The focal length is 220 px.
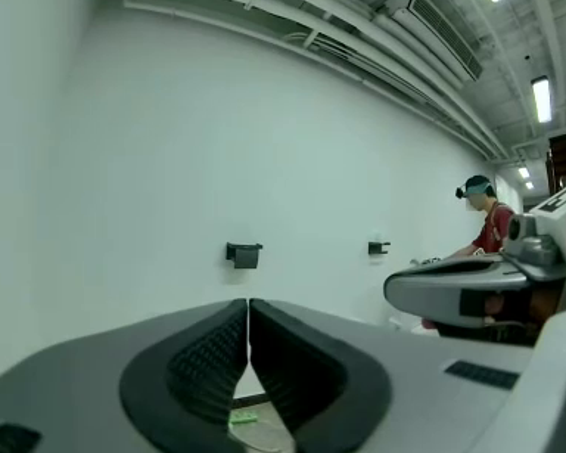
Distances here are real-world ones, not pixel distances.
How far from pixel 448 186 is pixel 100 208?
3.502m

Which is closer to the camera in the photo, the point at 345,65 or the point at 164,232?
the point at 164,232

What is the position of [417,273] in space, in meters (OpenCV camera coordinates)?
(0.112, 0.041, 0.176)

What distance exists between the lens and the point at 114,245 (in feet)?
3.053

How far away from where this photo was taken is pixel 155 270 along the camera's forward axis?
103.7 cm

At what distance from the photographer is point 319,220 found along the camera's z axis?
60.08 inches

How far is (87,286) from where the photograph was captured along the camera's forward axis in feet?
2.840

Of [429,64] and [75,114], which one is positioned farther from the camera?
[429,64]

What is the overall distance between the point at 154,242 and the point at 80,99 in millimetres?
918

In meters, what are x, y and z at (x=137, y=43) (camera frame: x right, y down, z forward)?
(-0.866, -1.113, 0.893)

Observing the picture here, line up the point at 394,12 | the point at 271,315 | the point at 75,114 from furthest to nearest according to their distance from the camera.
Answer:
the point at 394,12 → the point at 75,114 → the point at 271,315

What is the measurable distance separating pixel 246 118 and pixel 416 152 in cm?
191.5

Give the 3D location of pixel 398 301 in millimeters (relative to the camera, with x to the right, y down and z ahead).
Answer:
(96, 64, 178)

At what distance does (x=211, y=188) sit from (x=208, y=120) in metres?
0.411

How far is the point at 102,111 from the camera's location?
0.849 metres

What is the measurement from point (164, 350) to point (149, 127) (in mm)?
1283

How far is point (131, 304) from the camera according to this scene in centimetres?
97.9

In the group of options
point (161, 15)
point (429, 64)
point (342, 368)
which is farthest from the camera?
point (429, 64)

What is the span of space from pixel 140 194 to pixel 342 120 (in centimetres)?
155.7

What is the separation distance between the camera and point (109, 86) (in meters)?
0.850

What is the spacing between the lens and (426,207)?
7.362 feet

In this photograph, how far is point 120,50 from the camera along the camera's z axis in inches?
33.33

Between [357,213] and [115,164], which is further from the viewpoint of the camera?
[357,213]
